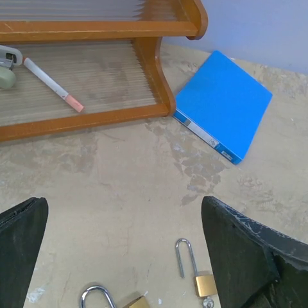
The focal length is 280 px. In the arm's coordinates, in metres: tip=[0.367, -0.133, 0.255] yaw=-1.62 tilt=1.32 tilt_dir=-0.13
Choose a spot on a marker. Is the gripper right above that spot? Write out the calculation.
Marker: at (53, 85)
Spot straight below the gripper: (74, 259)
Error right in the image ≈ -0.060 m
Error up in the image ≈ 0.239 m
Image right, in the arm's axes = (cos(yaw), sin(yaw)) = (cos(-1.62), sin(-1.62)) = (-0.049, -0.999)
Image up, in the arm's axes = (-sin(yaw), cos(yaw)) = (0.999, -0.049)
Move = error right × image right + error up × image up = -0.060 × (-0.049, -0.999) + 0.239 × (0.999, -0.049) = (0.242, 0.048) m
New position = tip + move = (0.367, -0.133) + (0.242, 0.048) = (0.609, -0.085) m
Length of the move = √(0.242² + 0.048²) = 0.247 m
Lined up (within 0.02 m)? 0.247 ≥ 0.02, so no
